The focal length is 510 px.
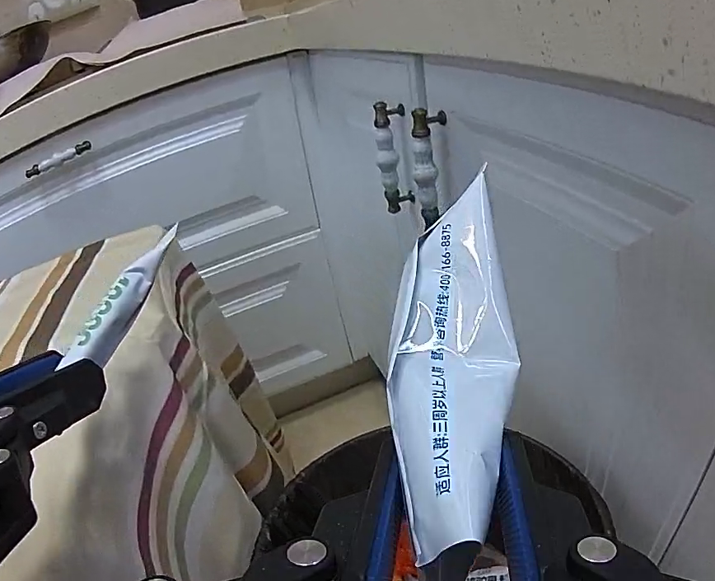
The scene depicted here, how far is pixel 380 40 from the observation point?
41.4 cm

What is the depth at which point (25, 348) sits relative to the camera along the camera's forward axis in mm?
337

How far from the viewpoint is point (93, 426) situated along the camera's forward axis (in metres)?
0.248

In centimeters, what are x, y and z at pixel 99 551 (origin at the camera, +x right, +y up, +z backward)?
(-13.1, -12.0, -19.8)

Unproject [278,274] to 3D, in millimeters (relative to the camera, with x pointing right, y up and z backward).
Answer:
(-143, 31, -910)

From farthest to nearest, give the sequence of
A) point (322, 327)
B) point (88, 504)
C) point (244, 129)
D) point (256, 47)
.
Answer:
point (322, 327), point (244, 129), point (256, 47), point (88, 504)

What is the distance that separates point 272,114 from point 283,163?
8.6cm

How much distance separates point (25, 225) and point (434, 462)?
82.3cm

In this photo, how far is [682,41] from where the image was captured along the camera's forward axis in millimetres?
142

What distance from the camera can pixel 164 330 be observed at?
1.136 ft

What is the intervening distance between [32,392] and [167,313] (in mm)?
251

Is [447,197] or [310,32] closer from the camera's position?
[447,197]

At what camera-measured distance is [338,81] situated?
25.11 inches

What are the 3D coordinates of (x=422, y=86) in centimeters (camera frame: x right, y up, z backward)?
(5.2, 18.2, -42.4)

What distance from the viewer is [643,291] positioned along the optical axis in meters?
0.250

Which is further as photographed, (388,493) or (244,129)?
(244,129)

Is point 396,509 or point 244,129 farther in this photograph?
point 244,129

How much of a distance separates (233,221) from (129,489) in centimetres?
62.7

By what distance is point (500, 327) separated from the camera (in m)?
0.130

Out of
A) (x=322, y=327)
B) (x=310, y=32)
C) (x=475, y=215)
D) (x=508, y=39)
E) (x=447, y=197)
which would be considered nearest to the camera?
(x=475, y=215)

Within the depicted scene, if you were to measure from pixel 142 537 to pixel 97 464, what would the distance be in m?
0.050

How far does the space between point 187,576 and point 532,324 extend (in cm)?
31.3

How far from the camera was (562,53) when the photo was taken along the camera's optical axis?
0.210m
